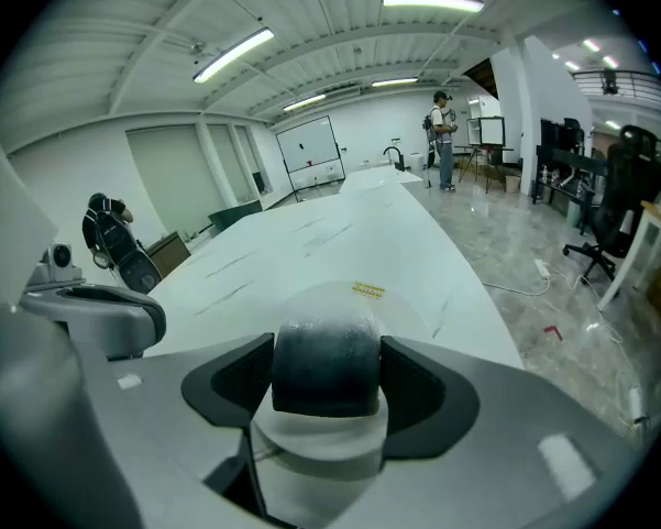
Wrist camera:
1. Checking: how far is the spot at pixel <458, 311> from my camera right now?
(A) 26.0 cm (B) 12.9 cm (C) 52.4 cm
B
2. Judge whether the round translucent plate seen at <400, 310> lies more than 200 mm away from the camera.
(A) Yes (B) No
B
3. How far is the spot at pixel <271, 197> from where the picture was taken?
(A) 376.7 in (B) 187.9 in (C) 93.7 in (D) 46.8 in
B
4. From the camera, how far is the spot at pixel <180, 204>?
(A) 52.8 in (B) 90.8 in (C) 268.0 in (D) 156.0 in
B
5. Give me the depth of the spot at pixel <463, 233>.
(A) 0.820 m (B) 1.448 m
B
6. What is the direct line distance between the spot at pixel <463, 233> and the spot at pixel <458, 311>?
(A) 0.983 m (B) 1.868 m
B
